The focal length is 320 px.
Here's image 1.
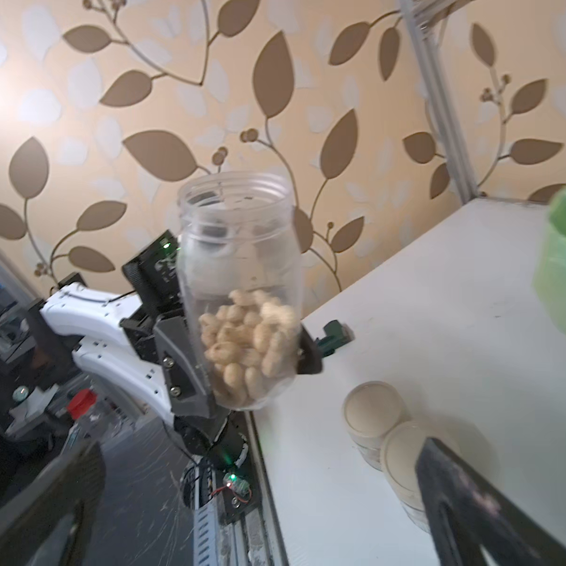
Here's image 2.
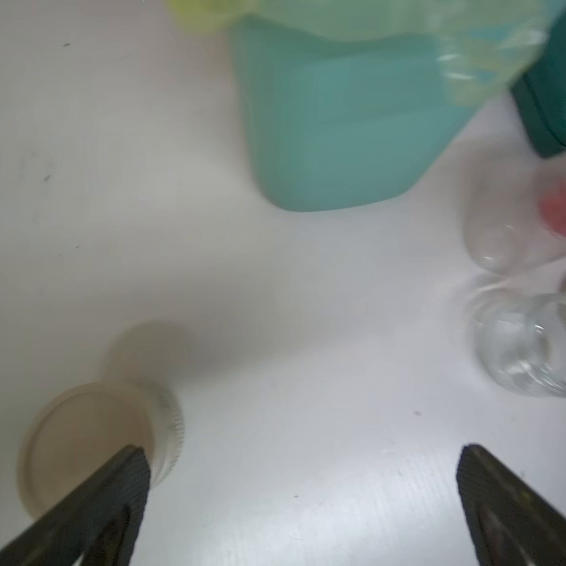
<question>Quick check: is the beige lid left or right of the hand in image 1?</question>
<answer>right</answer>
